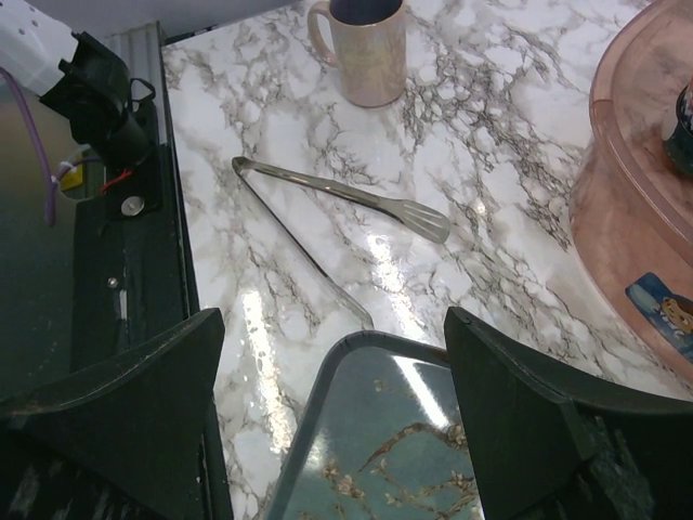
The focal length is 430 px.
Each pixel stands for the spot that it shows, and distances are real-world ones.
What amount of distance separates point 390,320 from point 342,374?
0.230ft

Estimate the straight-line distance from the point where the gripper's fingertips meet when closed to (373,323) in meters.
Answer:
0.273

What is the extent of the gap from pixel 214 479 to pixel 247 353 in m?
0.114

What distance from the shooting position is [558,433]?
0.224 feet

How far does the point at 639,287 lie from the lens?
32.7cm

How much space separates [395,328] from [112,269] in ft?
1.086

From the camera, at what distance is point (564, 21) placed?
1.903 feet

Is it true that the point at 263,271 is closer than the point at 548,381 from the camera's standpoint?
No

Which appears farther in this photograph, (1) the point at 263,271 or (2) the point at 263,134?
(2) the point at 263,134

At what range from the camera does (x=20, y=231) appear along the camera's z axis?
0.530 metres

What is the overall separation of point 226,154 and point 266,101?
3.92 inches

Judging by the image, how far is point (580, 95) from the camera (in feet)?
1.692

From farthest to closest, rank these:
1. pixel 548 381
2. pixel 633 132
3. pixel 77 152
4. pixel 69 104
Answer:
1. pixel 77 152
2. pixel 633 132
3. pixel 69 104
4. pixel 548 381

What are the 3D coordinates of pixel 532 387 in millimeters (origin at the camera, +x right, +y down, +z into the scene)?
(34, 23, 79)

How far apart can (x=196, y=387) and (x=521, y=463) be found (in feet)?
0.286

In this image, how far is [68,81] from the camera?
42.6cm

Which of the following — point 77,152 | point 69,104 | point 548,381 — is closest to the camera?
point 548,381

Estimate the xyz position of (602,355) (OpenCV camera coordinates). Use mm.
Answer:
(226, 84, 377)

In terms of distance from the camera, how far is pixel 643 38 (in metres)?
0.340

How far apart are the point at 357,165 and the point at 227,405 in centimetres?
30.2

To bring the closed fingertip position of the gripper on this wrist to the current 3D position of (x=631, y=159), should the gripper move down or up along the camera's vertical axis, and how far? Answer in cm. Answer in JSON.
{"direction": "up", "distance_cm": 8.8}

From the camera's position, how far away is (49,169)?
1.883 ft

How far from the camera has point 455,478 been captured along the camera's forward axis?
0.342m

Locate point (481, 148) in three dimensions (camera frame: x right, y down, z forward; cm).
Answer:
(15.5, -13.3, 49.8)

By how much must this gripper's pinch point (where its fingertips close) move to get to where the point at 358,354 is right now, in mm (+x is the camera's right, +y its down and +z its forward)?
(15, 67, 252)

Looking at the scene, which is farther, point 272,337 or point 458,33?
point 458,33

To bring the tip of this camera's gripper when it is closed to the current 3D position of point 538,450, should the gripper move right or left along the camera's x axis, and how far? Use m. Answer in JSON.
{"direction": "right", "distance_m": 0.040}
